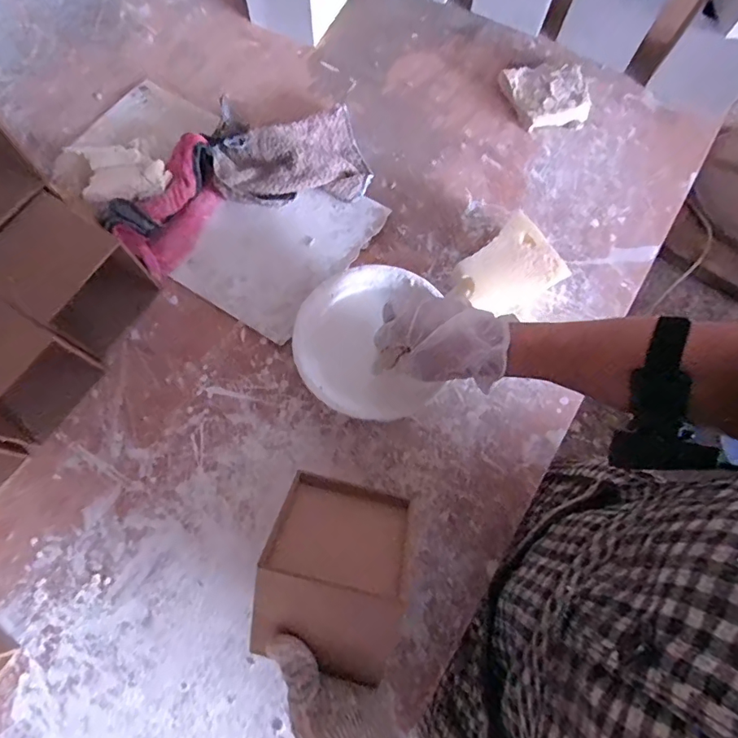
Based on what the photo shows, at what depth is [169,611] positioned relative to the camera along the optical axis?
47.5 centimetres

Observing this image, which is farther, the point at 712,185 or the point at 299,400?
the point at 712,185

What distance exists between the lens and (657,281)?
1314mm

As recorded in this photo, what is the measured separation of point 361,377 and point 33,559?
388 mm

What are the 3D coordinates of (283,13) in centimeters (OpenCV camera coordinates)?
(-12.4, -51.4, 68.4)

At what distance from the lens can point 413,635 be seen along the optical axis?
477mm

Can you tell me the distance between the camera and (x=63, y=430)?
0.529 meters

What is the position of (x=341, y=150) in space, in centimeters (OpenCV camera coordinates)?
(-3.9, -30.0, 65.6)

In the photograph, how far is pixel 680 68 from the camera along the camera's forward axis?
65.8cm

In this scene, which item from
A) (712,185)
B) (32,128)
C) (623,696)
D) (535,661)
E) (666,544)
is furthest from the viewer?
(712,185)

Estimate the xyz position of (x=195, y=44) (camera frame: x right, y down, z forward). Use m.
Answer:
(-0.262, -0.489, 0.713)

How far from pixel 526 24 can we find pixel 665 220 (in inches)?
14.41

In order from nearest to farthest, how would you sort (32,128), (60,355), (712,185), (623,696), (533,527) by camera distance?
(623,696)
(533,527)
(60,355)
(32,128)
(712,185)

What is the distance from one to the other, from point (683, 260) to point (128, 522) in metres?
1.487

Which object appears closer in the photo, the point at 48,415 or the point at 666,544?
the point at 666,544

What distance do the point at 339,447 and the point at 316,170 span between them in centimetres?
34.9

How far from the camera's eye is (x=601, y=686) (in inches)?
9.60

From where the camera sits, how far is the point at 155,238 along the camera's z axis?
587 mm

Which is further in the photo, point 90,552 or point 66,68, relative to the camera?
point 66,68

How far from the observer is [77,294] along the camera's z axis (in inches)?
20.89

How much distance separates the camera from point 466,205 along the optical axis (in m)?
0.636

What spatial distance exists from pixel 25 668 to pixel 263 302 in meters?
0.436

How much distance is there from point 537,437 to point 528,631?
9.30 inches
